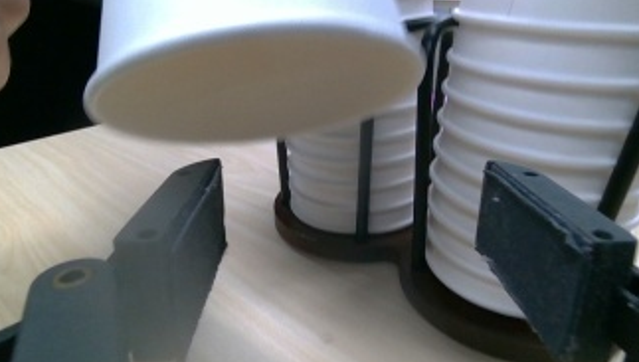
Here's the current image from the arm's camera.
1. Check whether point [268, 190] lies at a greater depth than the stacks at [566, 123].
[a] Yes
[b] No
[a] Yes
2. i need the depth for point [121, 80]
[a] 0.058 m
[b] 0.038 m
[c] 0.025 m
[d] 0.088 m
[d] 0.088 m
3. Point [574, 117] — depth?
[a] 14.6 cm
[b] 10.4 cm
[a] 14.6 cm
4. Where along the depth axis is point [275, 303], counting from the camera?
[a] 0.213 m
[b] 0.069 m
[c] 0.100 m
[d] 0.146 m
[a] 0.213 m
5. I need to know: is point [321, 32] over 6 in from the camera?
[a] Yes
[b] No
[b] No
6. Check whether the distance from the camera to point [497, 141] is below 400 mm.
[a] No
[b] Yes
[b] Yes
